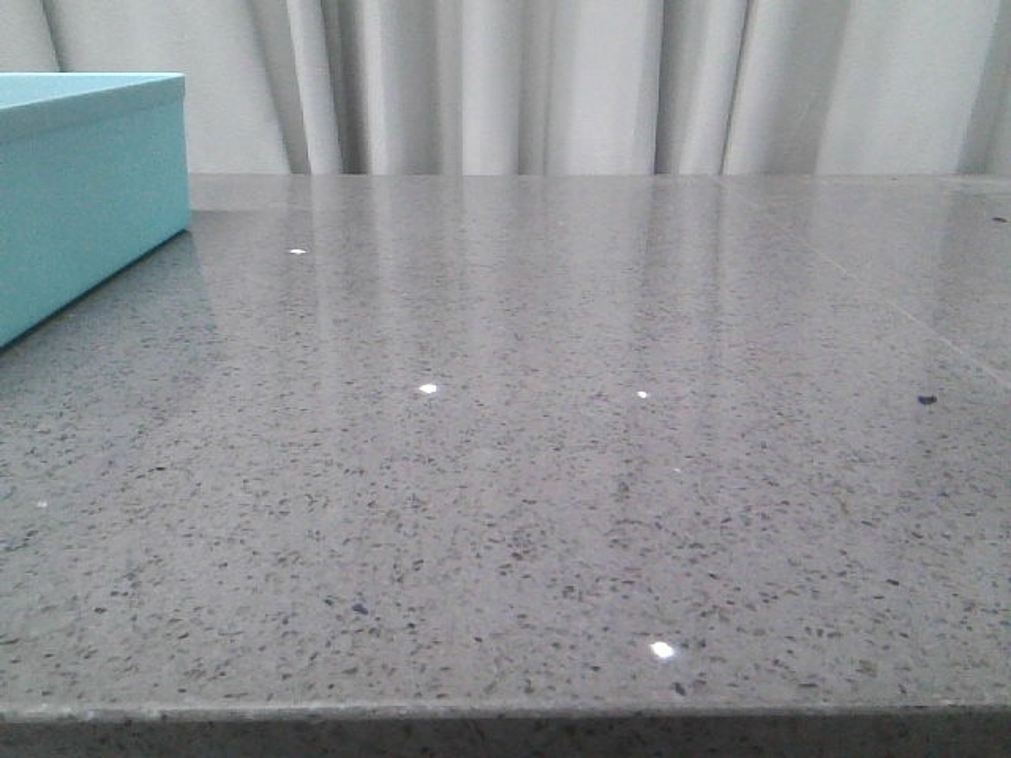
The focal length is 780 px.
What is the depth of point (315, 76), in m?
0.72
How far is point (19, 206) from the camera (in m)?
0.35
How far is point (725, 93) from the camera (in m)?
0.72
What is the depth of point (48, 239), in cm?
37.0
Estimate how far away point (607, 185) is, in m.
0.75
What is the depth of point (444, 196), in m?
0.87
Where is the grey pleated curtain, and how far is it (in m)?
(278, 87), 0.788 m
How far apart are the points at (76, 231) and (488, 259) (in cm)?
43.7
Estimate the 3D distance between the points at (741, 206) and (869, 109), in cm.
16.4
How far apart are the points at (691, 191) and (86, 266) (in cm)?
54.3
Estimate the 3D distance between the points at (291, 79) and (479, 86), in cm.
20.5
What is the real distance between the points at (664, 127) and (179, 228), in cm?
47.5
